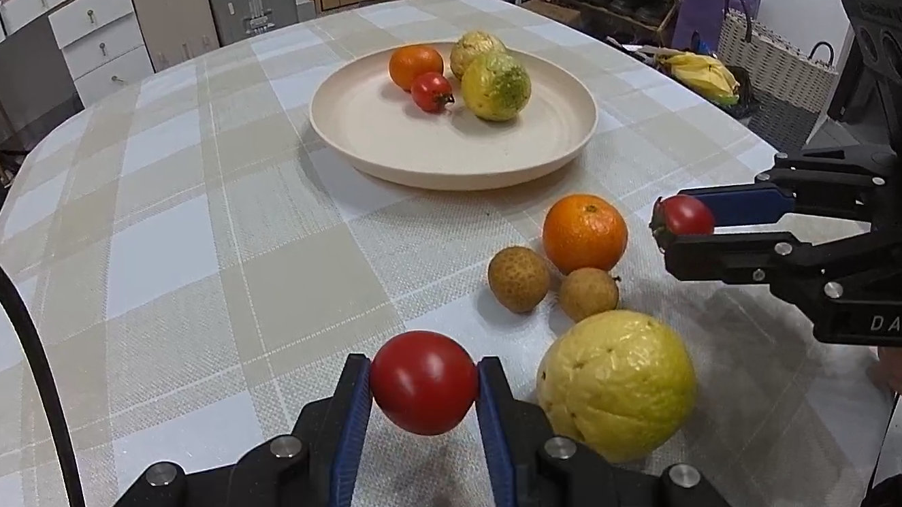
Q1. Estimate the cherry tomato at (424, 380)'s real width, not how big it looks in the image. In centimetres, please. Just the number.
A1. 3.1

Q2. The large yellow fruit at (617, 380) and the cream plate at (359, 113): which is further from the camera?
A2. cream plate

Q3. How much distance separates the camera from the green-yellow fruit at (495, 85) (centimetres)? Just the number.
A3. 30.1

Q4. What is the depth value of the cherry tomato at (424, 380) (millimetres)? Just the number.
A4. 110

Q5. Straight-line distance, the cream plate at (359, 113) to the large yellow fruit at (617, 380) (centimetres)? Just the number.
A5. 30.1

